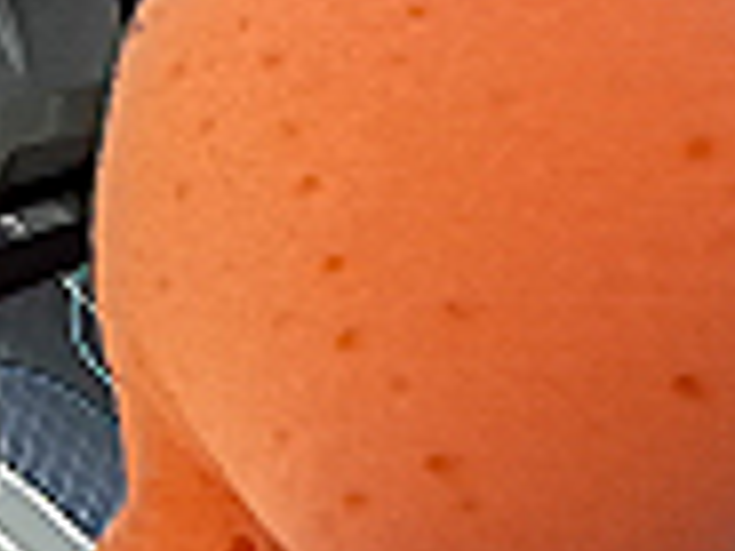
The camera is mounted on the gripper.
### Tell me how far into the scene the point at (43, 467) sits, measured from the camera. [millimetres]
1119mm

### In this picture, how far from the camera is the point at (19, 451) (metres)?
1.130m

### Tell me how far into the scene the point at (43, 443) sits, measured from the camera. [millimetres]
1096mm

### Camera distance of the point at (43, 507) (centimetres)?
115.5cm

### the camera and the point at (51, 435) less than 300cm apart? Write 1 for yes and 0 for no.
1

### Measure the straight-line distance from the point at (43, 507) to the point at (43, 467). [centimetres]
9.1cm

